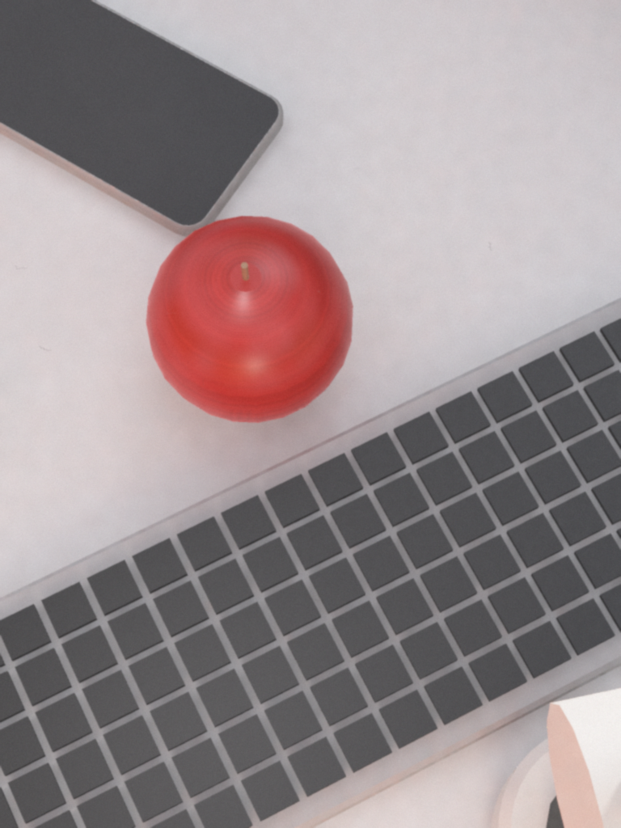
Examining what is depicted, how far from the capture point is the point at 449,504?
1.965 ft

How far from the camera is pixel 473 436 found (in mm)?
609

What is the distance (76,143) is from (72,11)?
6.8 centimetres

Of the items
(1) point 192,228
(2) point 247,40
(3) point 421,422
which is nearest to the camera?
(3) point 421,422

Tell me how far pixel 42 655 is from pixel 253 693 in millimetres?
81

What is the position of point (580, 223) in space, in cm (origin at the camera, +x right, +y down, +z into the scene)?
(11.6, -8.2, 65.8)

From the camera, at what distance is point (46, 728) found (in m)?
0.566

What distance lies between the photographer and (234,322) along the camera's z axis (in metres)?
0.564

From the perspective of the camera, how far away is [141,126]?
667 millimetres

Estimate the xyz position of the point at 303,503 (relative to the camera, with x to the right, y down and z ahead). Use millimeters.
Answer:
(-3, 35, 596)

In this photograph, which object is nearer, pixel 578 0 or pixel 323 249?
pixel 323 249

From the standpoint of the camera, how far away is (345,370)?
2.081 feet

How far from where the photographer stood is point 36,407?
63.0 centimetres

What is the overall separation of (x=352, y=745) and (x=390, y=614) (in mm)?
51

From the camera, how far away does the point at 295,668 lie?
0.577 meters

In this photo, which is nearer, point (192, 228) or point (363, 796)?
point (363, 796)

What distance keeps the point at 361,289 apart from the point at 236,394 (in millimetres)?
98
